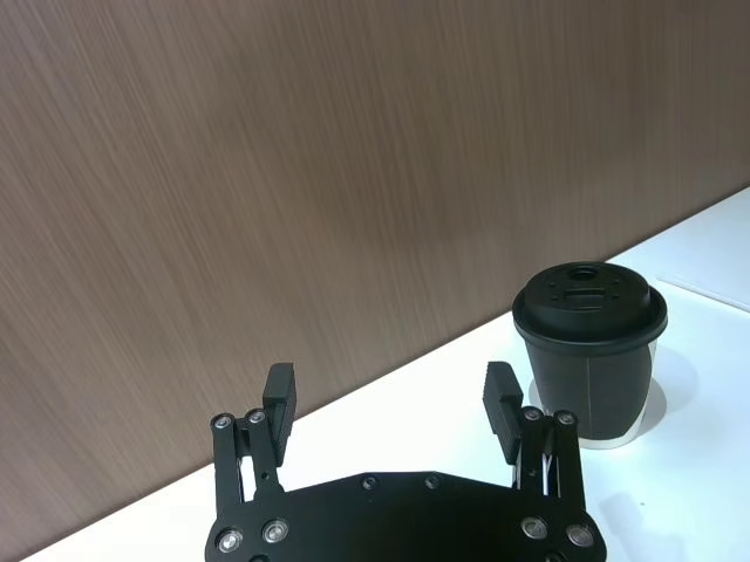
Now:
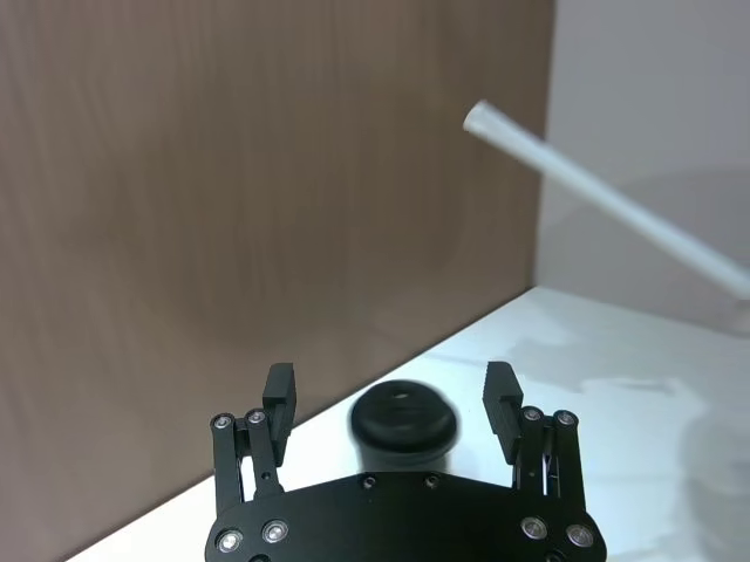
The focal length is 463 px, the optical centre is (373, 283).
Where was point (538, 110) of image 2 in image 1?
out of view
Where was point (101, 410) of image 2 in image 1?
[259, 302]
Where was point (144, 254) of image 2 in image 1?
[279, 138]
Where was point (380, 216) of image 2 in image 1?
[550, 76]
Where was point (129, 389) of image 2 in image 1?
[282, 282]
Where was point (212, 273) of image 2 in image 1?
[352, 156]
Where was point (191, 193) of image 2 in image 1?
[318, 65]
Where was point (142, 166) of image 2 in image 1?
[263, 38]
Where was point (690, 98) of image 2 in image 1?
out of view
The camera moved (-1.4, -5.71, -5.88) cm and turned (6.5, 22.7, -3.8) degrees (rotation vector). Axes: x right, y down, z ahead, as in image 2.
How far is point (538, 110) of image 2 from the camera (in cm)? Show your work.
In image 1: out of view, so can't triangulate
Depth by eye ≈ 73.4 cm
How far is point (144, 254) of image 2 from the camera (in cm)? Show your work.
In image 1: (279, 138)
Lens distortion: small
With the camera's turn undone = (279, 138) rotated by (-6.5, -22.7, 3.8) degrees = (76, 161)
Disparity in y = 161 - 254 = -93 px
Pixels from centre = 161 - 283 = -122 px
Depth = (focal length × move down - pixels from centre × move ahead) / disparity = (463 × (-5.71) - (-122) × (-5.88)) / (-93) = (-2643.73 - 717.36) / (-93) = -3361.09 / (-93) = 36.1 cm
